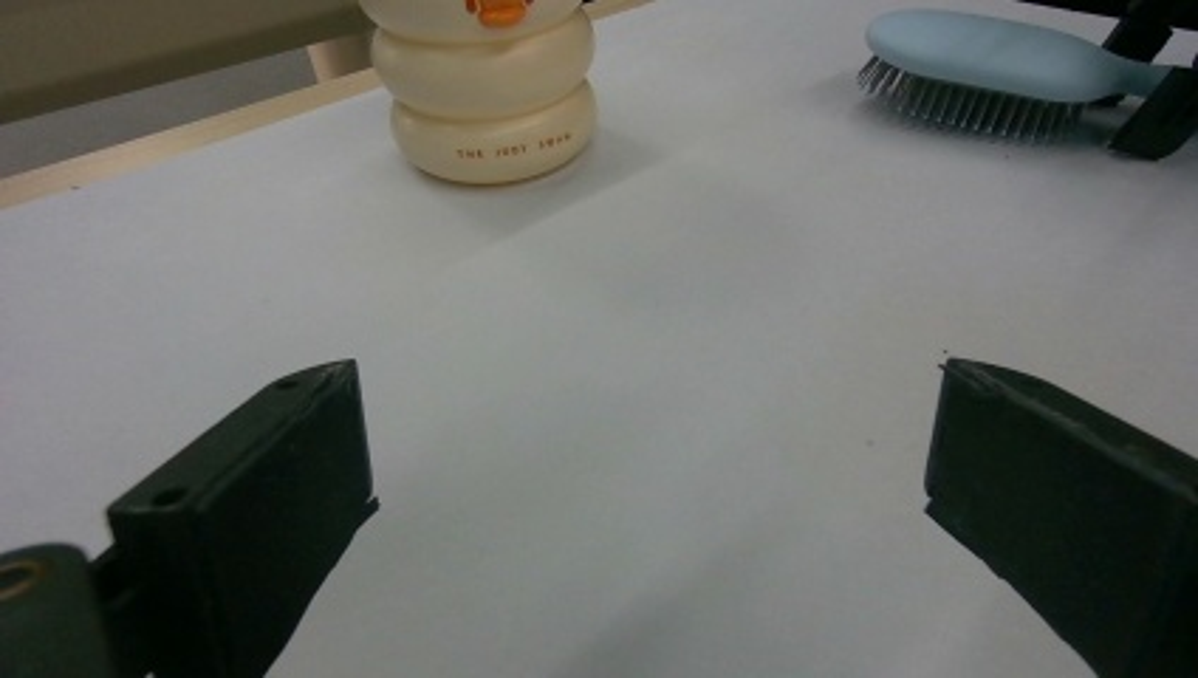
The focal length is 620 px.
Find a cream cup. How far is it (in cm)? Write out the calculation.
Location: (487, 105)
Edges: (391, 93), (591, 93)
Size in pixels = 591 − 391 = 200 px
Real size ≈ 9.2 cm
Depth = focal length × real size ÷ size in pixels = 620 × 9.2 ÷ 200 = 28.5 cm
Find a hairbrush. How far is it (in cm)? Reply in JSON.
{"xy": [993, 46], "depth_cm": 30.5}
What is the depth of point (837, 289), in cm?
23.6
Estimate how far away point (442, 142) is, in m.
0.277
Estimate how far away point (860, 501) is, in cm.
17.1
